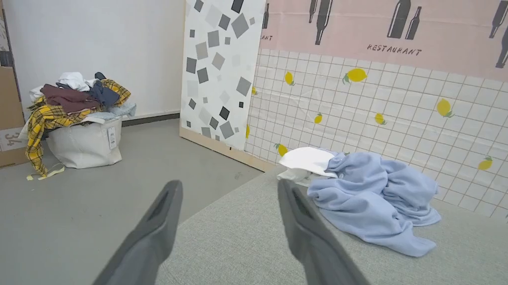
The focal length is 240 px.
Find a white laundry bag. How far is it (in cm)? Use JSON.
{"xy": [82, 144], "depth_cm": 115.8}
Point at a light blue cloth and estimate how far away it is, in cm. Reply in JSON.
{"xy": [372, 202], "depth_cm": 33.7}
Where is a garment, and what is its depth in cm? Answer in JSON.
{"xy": [73, 100], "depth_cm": 104.2}
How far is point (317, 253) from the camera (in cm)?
7.2
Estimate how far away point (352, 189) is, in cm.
37.9
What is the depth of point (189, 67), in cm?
145.7
